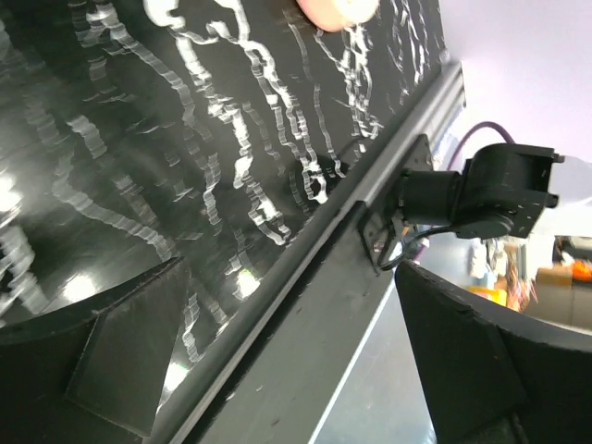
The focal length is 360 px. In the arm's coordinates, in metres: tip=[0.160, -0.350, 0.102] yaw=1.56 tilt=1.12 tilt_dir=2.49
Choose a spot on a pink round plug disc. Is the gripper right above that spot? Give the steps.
Pink round plug disc: pixel (331, 16)
Where the gripper would land: (168, 251)
Error right in the picture ≈ 0.124 m
Error up in the picture ≈ 0.175 m
Picture right, in the arm's axes = (cos(yaw), sin(yaw)) = (cos(1.56), sin(1.56)) = (0.011, 1.000)
Picture up, in the arm's axes = (-sin(yaw), cos(yaw)) = (-1.000, 0.011)
Move = error right · picture right + error up · picture up = 0.124 · (0.011, 1.000) + 0.175 · (-1.000, 0.011) = (-0.174, 0.126) m
Target = tip + move = (0.160, -0.350) + (-0.174, 0.126) = (-0.014, -0.224) m
Distance to move = √((-0.174)² + 0.126²) = 0.215 m
Lined up (within 0.02 m)? 0.215 ≥ 0.02, so no
